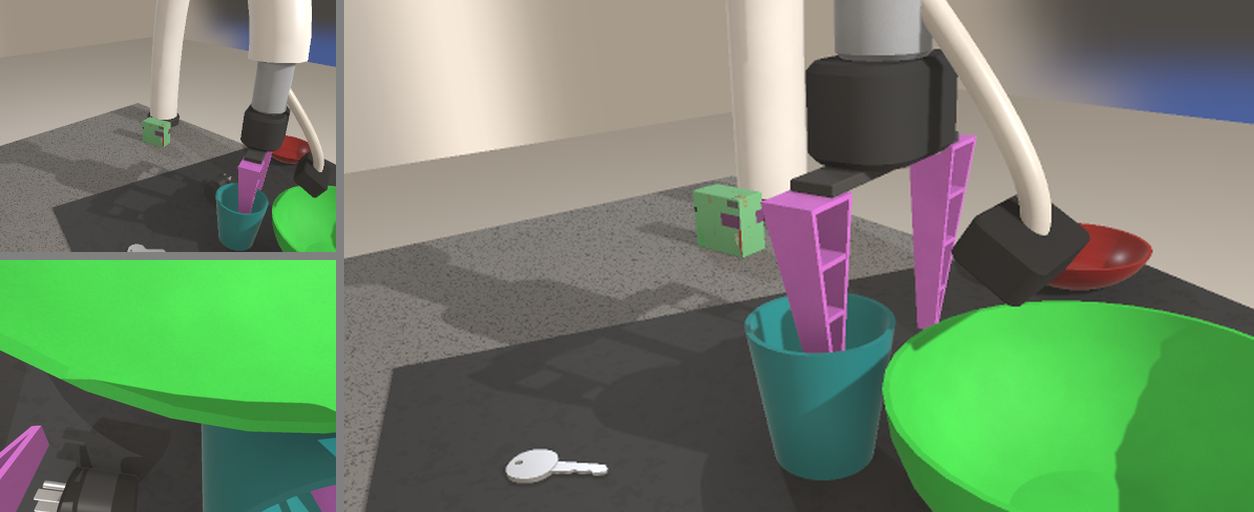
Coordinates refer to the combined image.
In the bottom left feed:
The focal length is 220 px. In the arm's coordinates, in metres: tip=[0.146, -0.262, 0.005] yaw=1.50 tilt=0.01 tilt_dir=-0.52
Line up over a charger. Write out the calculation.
Charger: at (90, 492)
Where the gripper would land: (163, 391)
Gap right in the image ≈ -0.046 m
Gap up in the image ≈ -0.057 m
Image right, in the arm's axes = (cos(yaw), sin(yaw)) = (cos(1.50), sin(1.50)) = (0.071, 0.997)
Image up, in the arm's axes = (-sin(yaw), cos(yaw)) = (-0.997, 0.071)
Move = gap right × image right + gap up × image up = -0.046 × (0.071, 0.997) + (-0.057) × (-0.997, 0.071) = (0.054, -0.050) m
Goal = tip + move = (0.146, -0.262) + (0.054, -0.050) = (0.200, -0.312) m
Length of the move = √(0.054² + (-0.050)²) = 0.074 m
Lined up before the move (within 0.02 m)? 0.074 ≥ 0.02, so no
